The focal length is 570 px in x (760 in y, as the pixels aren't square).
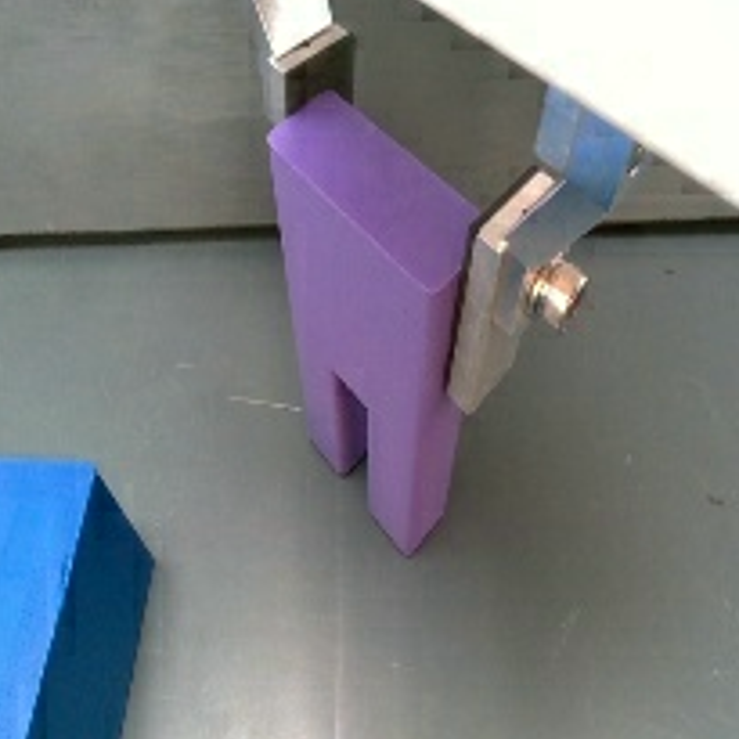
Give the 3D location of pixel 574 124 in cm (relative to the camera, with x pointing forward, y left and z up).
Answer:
(10.8, -3.8, 3.4)

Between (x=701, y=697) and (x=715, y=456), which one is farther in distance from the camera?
(x=715, y=456)

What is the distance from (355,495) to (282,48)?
113 millimetres

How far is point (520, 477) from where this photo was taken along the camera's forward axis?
206 millimetres

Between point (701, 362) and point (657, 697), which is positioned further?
point (701, 362)

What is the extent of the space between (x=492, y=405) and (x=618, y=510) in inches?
2.07

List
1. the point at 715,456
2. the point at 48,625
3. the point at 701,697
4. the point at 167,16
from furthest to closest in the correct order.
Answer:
the point at 167,16
the point at 715,456
the point at 701,697
the point at 48,625

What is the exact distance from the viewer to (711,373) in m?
0.227

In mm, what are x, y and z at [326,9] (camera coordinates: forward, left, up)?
(153, 12, 72)

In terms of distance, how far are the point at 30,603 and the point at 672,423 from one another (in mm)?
217

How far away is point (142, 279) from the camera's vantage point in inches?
9.92

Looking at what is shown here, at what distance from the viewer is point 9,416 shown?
0.219 meters

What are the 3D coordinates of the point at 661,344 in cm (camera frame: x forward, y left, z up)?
(23.3, -11.9, 0.8)

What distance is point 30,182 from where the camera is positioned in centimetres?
25.3

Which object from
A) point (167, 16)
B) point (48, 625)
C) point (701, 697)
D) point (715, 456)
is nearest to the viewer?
point (48, 625)

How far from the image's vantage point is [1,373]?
0.753 ft

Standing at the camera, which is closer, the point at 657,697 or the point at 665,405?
the point at 657,697

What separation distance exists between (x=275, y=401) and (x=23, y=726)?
11.9 centimetres

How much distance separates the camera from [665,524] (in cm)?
19.7

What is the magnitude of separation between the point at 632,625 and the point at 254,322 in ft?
0.543

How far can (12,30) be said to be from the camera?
0.241 metres

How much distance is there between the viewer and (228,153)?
25.1 cm

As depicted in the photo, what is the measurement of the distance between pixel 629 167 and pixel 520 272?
2.4cm
